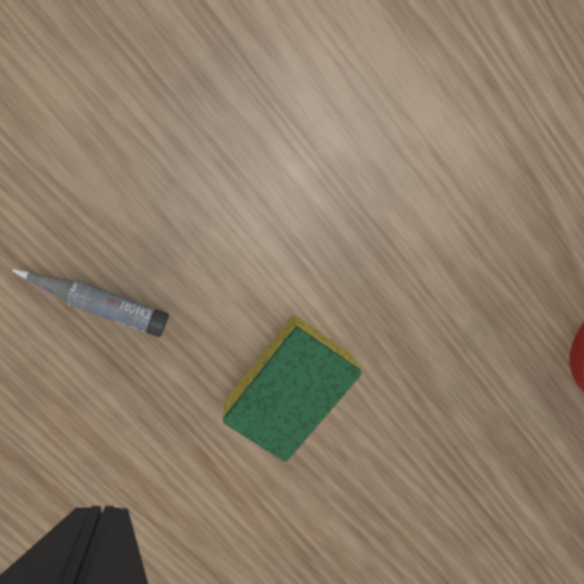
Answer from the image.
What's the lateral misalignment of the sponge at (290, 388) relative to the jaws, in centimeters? For the sponge at (290, 388): 6.3 cm to the right.
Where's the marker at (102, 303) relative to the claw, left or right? That's left.
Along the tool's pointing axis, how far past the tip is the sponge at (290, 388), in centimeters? About 21.9 cm, forward only.
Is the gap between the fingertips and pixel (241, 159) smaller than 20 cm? no
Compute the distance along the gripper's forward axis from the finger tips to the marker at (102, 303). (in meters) That'd be 0.235 m.
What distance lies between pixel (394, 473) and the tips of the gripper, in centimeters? 34.0 cm, roughly.
